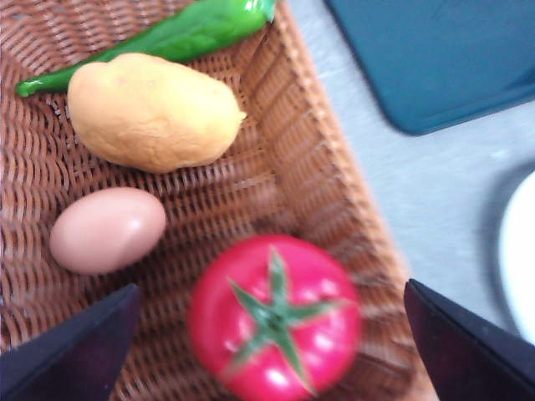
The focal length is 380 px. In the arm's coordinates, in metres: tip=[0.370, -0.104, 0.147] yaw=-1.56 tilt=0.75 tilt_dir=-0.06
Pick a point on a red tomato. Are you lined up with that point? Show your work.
Red tomato: pixel (275, 319)
Going straight down, the gripper lands at: (270, 308)
Error right in the image ≈ 0.003 m
Error up in the image ≈ -0.004 m
Image right, in the arm's axes = (cos(yaw), sin(yaw)) = (cos(-1.56), sin(-1.56)) = (0.011, -1.000)
Image up, in the arm's axes = (-sin(yaw), cos(yaw)) = (1.000, 0.011)
Move = error right × image right + error up × image up = 0.003 × (0.011, -1.000) + (-0.004) × (1.000, 0.011) = (-0.004, -0.003) m
New position = tip + move = (0.370, -0.104) + (-0.004, -0.003) = (0.366, -0.107) m
Distance to move = √((-0.004)² + (-0.003)²) = 0.005 m
Lined up (within 0.02 m)? 0.005 < 0.02, so yes
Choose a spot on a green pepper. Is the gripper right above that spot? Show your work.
Green pepper: pixel (180, 35)
Going straight down, the gripper lands at: (270, 308)
Error right in the image ≈ -0.054 m
Error up in the image ≈ 0.169 m
Image right, in the arm's axes = (cos(yaw), sin(yaw)) = (cos(-1.56), sin(-1.56)) = (0.011, -1.000)
Image up, in the arm's axes = (-sin(yaw), cos(yaw)) = (1.000, 0.011)
Move = error right × image right + error up × image up = -0.054 × (0.011, -1.000) + 0.169 × (1.000, 0.011) = (0.168, 0.056) m
New position = tip + move = (0.370, -0.104) + (0.168, 0.056) = (0.538, -0.048) m
Distance to move = √(0.168² + 0.056²) = 0.177 m
Lined up (within 0.02 m)? 0.177 ≥ 0.02, so no
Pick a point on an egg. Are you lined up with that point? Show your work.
Egg: pixel (108, 230)
Going straight down, the gripper lands at: (270, 308)
Error right in the image ≈ -0.084 m
Error up in the image ≈ 0.043 m
Image right, in the arm's axes = (cos(yaw), sin(yaw)) = (cos(-1.56), sin(-1.56)) = (0.011, -1.000)
Image up, in the arm's axes = (-sin(yaw), cos(yaw)) = (1.000, 0.011)
Move = error right × image right + error up × image up = -0.084 × (0.011, -1.000) + 0.043 × (1.000, 0.011) = (0.042, 0.084) m
New position = tip + move = (0.370, -0.104) + (0.042, 0.084) = (0.412, -0.020) m
Distance to move = √(0.042² + 0.084²) = 0.094 m
Lined up (within 0.02 m)? 0.094 ≥ 0.02, so no
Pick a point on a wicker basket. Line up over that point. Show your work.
Wicker basket: pixel (317, 159)
Going straight down, the gripper lands at: (270, 308)
Error right in the image ≈ 0.030 m
Error up in the image ≈ 0.088 m
Image right, in the arm's axes = (cos(yaw), sin(yaw)) = (cos(-1.56), sin(-1.56)) = (0.011, -1.000)
Image up, in the arm's axes = (-sin(yaw), cos(yaw)) = (1.000, 0.011)
Move = error right × image right + error up × image up = 0.030 × (0.011, -1.000) + 0.088 × (1.000, 0.011) = (0.088, -0.029) m
New position = tip + move = (0.370, -0.104) + (0.088, -0.029) = (0.458, -0.133) m
Distance to move = √(0.088² + (-0.029)²) = 0.093 m
Lined up already (within 0.02 m)? 0.093 ≥ 0.02, so no
